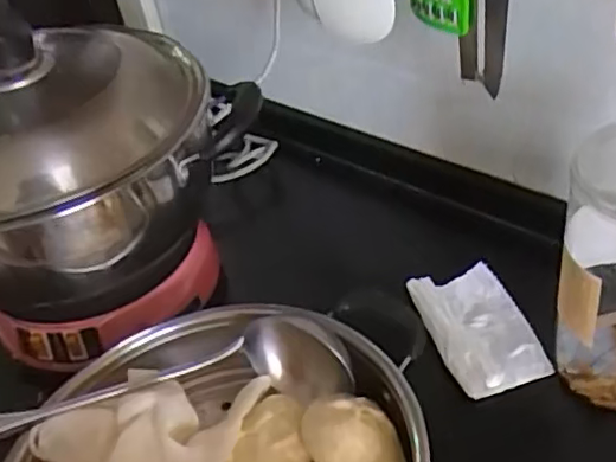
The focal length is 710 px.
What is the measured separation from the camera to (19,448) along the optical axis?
51.4 cm

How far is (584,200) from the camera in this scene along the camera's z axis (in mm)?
488

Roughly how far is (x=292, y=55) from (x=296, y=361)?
1.131ft

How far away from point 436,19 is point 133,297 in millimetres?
337

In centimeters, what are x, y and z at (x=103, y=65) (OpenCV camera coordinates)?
(-17.9, -14.7, 65.0)

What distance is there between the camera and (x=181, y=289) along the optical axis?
65.5 centimetres

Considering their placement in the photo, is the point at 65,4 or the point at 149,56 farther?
the point at 65,4

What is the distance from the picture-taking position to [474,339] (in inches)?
23.59

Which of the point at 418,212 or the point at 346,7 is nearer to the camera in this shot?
the point at 346,7

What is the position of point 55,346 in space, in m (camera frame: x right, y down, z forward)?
(-0.212, 0.097, 0.632)

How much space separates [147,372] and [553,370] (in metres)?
0.319

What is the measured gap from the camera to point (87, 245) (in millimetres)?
591

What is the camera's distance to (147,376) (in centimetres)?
54.8

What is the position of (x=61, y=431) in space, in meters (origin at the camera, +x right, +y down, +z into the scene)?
(-0.169, 0.139, 0.519)

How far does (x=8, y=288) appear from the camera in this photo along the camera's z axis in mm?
568

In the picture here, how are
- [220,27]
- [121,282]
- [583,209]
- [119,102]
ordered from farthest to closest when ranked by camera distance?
[220,27], [119,102], [121,282], [583,209]

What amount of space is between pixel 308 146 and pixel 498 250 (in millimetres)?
260

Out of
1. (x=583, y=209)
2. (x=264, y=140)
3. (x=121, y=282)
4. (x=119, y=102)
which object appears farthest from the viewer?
(x=264, y=140)

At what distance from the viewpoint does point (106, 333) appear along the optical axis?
0.632 meters

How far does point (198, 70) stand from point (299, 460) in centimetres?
34.4

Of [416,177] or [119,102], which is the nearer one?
[119,102]

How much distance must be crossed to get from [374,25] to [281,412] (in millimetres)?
347

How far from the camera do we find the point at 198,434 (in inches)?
20.35
